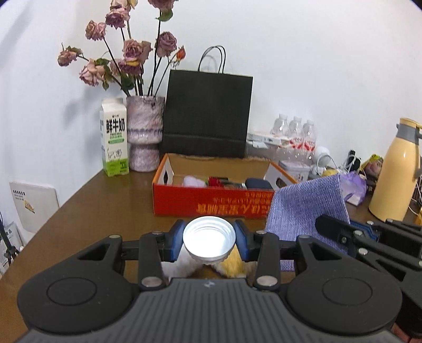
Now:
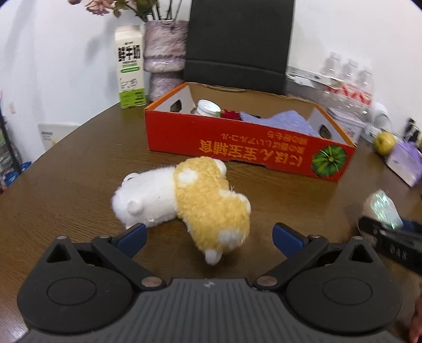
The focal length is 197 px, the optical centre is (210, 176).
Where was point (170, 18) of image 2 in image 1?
[151, 94]
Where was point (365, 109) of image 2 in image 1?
[310, 154]
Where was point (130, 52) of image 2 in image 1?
[116, 124]
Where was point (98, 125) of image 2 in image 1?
[95, 193]
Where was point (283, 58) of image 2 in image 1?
[244, 128]
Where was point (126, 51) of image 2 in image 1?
[113, 124]
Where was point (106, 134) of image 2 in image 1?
[108, 202]
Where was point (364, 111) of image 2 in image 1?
[310, 156]
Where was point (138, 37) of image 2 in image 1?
[123, 110]
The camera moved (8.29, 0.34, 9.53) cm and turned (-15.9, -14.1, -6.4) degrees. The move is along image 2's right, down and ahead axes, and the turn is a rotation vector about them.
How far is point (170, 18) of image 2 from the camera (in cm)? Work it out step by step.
Same point in image 1: (151, 94)
Lens distortion: too large to triangulate
Depth by eye ≈ 36.0 cm
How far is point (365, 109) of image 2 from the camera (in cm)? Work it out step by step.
Same point in image 1: (310, 154)
Lens distortion: too large to triangulate
Depth by eye ≈ 42.8 cm
